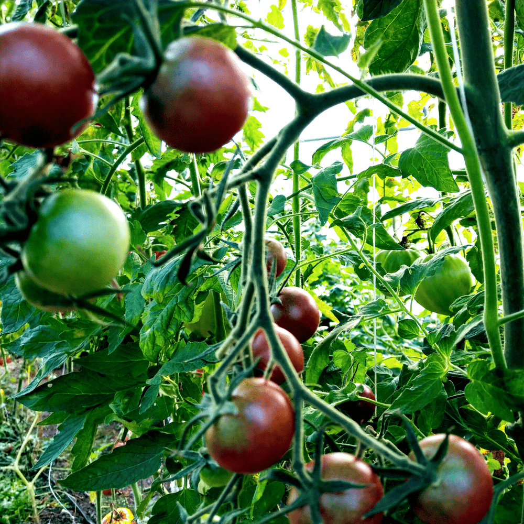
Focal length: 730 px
Of the two, the green leaf @ x=121, y=465 and the unripe green tomato @ x=76, y=242, the one nearest the camera is the unripe green tomato.
Of the dark red tomato @ x=197, y=96 and the thin stem @ x=119, y=163, the more distant from the viewpoint is the thin stem.
Of the surface at x=100, y=204 and the surface at x=462, y=419, the lower depth value goes to the surface at x=100, y=204.
The segment joining the dark red tomato @ x=197, y=96 and the green leaf @ x=121, y=465 has a length of 23 centimeters.
The surface at x=13, y=29 has a depth from the camera of 22 centimeters.
The Euclidean distance from the unripe green tomato @ x=76, y=242 to the thin stem @ x=119, y=163 measures 22 centimeters.
